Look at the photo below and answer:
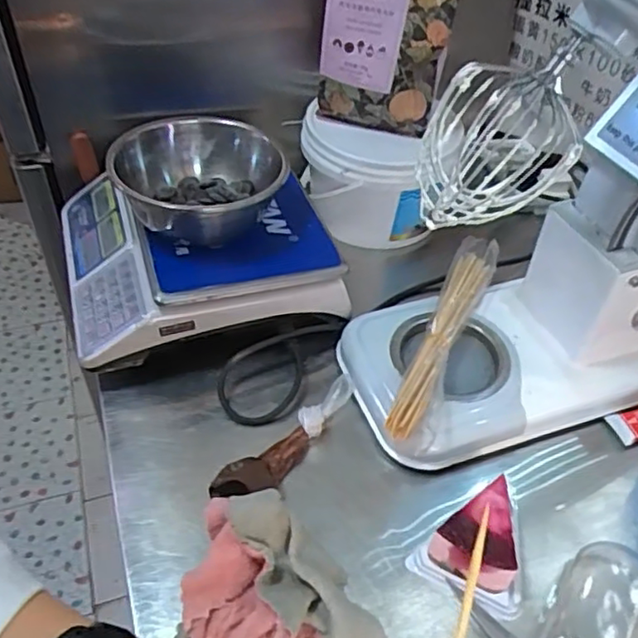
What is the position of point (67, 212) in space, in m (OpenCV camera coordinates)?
(-0.355, -0.150, 0.890)

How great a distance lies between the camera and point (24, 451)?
60.27 inches

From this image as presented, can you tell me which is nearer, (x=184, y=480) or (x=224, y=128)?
(x=184, y=480)

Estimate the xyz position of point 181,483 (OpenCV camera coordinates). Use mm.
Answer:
(-145, 173, 664)

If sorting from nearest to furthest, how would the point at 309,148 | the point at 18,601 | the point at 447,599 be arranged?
the point at 18,601 → the point at 447,599 → the point at 309,148

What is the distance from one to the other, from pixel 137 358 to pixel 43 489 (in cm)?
94.1

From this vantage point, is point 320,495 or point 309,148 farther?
point 309,148

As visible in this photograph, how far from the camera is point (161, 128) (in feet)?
2.601

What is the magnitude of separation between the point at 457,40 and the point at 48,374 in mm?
1301

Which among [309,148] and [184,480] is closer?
[184,480]

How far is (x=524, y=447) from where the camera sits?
71.7 cm

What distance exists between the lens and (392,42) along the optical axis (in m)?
0.811

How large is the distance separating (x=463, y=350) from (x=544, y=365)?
9.5cm

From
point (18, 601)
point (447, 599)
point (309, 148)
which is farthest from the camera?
point (309, 148)

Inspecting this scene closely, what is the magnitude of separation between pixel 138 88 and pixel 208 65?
15.2 centimetres

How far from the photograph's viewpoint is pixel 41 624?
0.335 m

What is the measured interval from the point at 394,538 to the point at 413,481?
0.233ft

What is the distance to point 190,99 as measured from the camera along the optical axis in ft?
3.708

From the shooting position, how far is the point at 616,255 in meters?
0.665

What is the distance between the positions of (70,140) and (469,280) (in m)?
0.602

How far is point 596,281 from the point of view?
69.9cm

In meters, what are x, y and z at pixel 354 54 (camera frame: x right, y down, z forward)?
(0.046, -0.347, 0.825)

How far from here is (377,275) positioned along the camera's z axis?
0.933 metres
